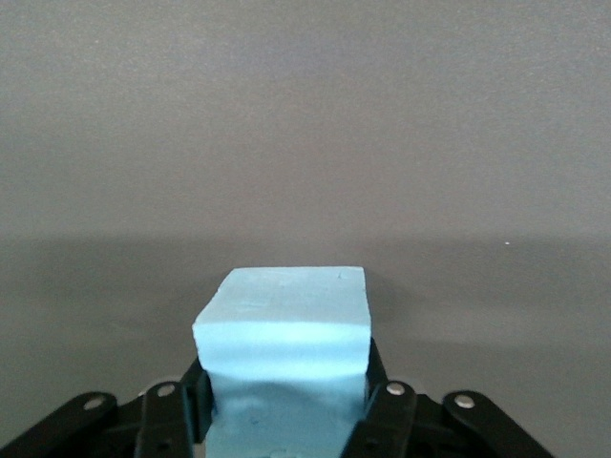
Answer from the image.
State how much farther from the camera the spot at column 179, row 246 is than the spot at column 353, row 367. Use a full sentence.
How much farther the spot at column 179, row 246 is than the spot at column 353, row 367 from the camera: 5.3 centimetres.
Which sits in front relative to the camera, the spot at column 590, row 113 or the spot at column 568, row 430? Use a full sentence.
Between the spot at column 568, row 430 and the spot at column 590, row 113, the nearer to the camera turns out to be the spot at column 590, row 113.
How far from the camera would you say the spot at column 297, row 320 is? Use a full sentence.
Measured from the camera, the spot at column 297, row 320 is 12.4 centimetres away.
